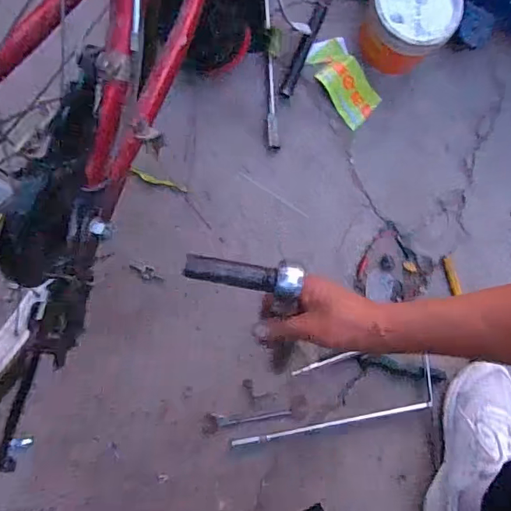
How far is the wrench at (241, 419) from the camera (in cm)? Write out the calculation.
Edges: (203, 424), (293, 411)
Physical size across the view ~ 12.6 cm
Apparent size = sqrt((293 - 203)**2 + (424 - 411)**2) = 91 px
Focal length ~ 450 px
Depth = focal length * physical size / apparent size = 450 * 12.6 / 91 = 62.3 cm
